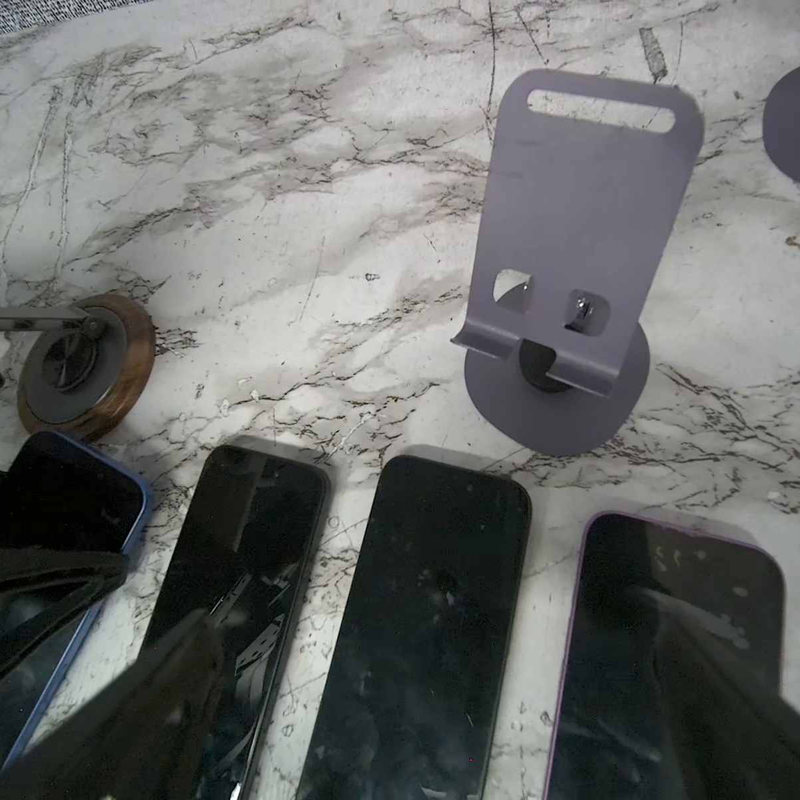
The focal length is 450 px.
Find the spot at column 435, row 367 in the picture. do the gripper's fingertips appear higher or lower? lower
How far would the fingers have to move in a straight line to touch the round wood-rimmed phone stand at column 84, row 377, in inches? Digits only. 11.1
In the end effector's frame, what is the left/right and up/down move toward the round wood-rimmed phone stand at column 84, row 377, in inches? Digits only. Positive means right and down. -8.5, 1.0
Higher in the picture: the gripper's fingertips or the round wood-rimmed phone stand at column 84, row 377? the round wood-rimmed phone stand at column 84, row 377
